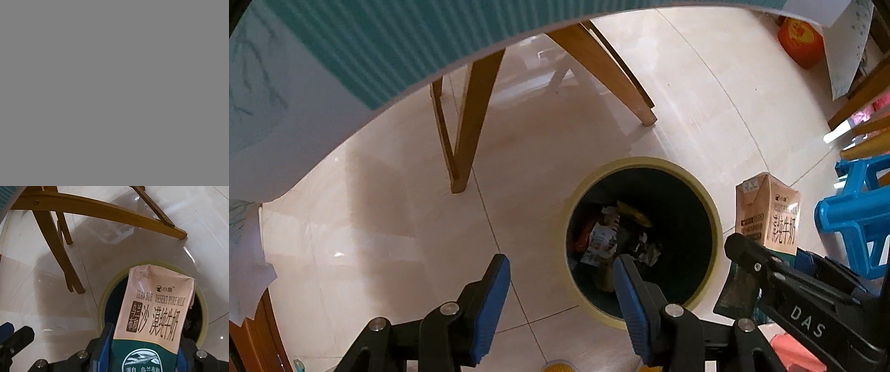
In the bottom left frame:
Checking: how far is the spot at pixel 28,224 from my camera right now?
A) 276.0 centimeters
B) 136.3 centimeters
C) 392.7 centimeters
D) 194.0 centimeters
B) 136.3 centimeters
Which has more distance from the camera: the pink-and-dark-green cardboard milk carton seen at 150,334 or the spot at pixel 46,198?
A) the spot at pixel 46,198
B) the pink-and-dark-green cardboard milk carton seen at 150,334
A) the spot at pixel 46,198
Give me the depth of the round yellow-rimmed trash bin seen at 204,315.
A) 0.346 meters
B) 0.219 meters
B) 0.219 meters
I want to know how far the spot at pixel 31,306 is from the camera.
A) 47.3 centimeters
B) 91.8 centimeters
B) 91.8 centimeters
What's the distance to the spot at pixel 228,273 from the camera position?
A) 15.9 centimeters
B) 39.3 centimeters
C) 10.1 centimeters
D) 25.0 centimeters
B) 39.3 centimeters
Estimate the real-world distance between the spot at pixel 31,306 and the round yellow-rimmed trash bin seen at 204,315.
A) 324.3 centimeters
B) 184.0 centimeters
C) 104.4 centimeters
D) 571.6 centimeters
C) 104.4 centimeters
